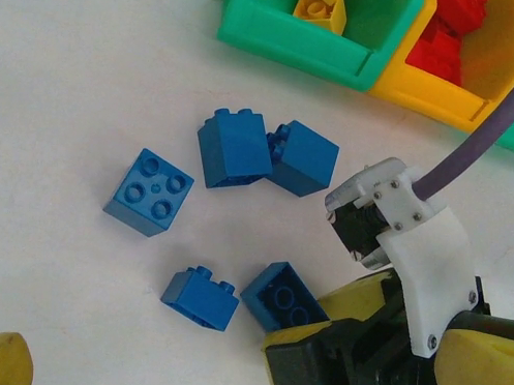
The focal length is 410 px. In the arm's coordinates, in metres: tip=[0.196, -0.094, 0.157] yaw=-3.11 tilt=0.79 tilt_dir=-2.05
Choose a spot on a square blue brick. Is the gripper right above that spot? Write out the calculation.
Square blue brick: at (279, 300)
Spot straight below the gripper: (114, 318)
Gap right in the image ≈ 0.091 m
Gap up in the image ≈ 0.008 m
Image right, in the arm's axes = (cos(yaw), sin(yaw)) = (cos(-3.11), sin(-3.11)) = (-1.000, -0.032)
Image up, in the arm's axes = (-sin(yaw), cos(yaw)) = (0.032, -1.000)
Move = gap right · image right + gap up · image up = 0.091 · (-1.000, -0.032) + 0.008 · (0.032, -1.000) = (-0.091, -0.011) m
Goal = tip + move = (0.196, -0.094) + (-0.091, -0.011) = (0.105, -0.105) m
Distance to move = √((-0.091)² + (-0.011)²) = 0.092 m
Lined up (within 0.02 m)? 0.092 ≥ 0.02, so no
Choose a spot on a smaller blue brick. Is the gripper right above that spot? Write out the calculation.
Smaller blue brick: at (208, 302)
Spot straight below the gripper: (114, 318)
Gap right in the image ≈ 0.042 m
Gap up in the image ≈ 0.008 m
Image right, in the arm's axes = (cos(yaw), sin(yaw)) = (cos(-3.11), sin(-3.11)) = (-1.000, -0.032)
Image up, in the arm's axes = (-sin(yaw), cos(yaw)) = (0.032, -1.000)
Move = gap right · image right + gap up · image up = 0.042 · (-1.000, -0.032) + 0.008 · (0.032, -1.000) = (-0.042, -0.009) m
Goal = tip + move = (0.196, -0.094) + (-0.042, -0.009) = (0.154, -0.103) m
Distance to move = √((-0.042)² + (-0.009)²) = 0.043 m
Lined up (within 0.02 m)? 0.043 ≥ 0.02, so no
